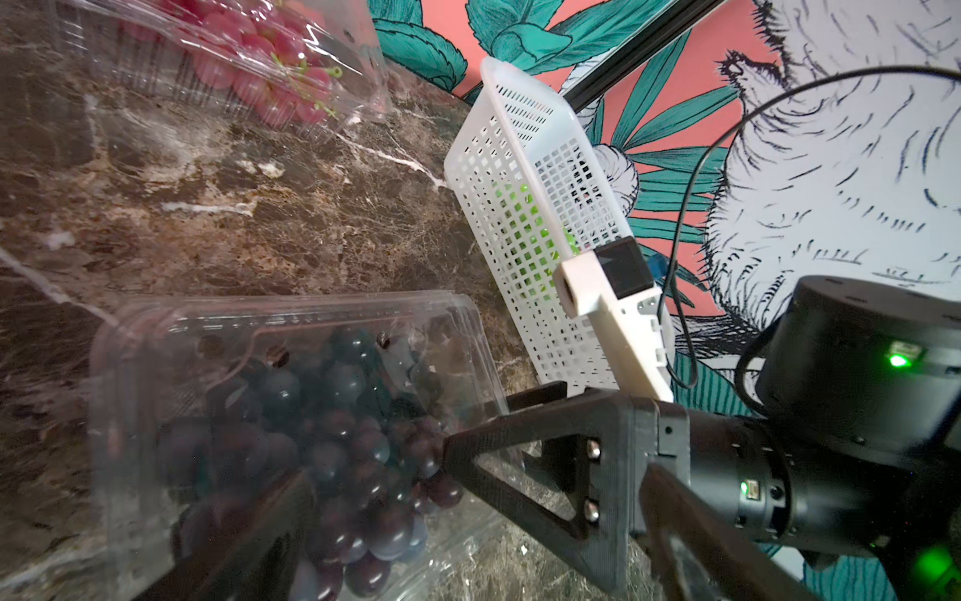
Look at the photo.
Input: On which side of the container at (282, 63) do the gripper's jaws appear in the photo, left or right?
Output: right
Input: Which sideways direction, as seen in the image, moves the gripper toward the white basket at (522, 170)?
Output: right
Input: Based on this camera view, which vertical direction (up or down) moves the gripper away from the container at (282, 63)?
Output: down
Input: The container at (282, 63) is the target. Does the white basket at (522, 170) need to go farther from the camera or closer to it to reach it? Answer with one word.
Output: closer
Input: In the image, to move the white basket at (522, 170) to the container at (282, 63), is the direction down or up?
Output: up
